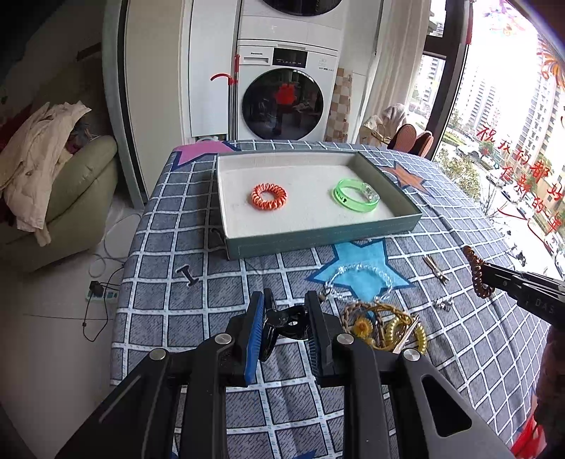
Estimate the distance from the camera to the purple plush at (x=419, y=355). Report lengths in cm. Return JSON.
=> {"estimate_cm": null}
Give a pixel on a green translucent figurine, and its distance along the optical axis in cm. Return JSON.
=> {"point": null, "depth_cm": null}
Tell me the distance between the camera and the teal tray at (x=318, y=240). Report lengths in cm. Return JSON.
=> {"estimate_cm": 25.5}
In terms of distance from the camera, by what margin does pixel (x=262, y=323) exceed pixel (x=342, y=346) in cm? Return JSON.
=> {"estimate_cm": 3.3}
